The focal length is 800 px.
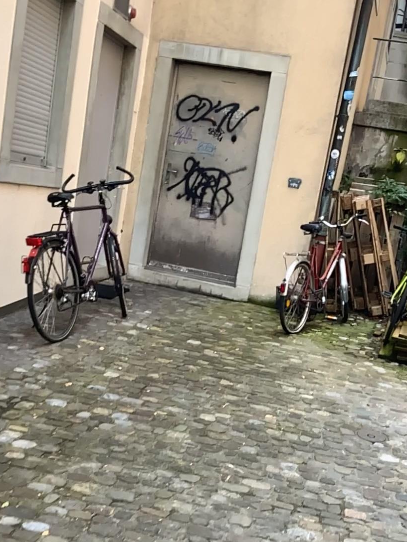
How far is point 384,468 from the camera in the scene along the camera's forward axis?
401 cm

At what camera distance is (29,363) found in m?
4.94

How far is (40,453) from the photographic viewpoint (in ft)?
12.0

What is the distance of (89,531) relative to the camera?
2.99 m

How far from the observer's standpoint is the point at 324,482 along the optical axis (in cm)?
374

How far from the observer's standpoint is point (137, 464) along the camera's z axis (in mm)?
3701

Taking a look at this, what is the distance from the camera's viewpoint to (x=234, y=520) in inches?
127

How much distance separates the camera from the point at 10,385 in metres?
4.51
